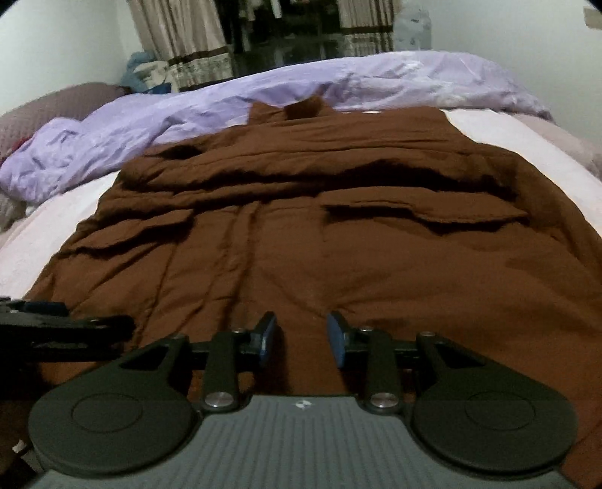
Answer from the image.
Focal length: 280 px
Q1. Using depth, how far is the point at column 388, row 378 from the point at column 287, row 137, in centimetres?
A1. 27.9

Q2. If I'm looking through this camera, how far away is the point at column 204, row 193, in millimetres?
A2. 259

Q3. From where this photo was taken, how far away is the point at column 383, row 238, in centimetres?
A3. 18.0

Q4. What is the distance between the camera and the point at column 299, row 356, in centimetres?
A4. 12.6

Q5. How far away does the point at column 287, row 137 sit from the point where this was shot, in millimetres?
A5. 291

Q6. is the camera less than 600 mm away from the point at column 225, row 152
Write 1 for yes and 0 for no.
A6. 1

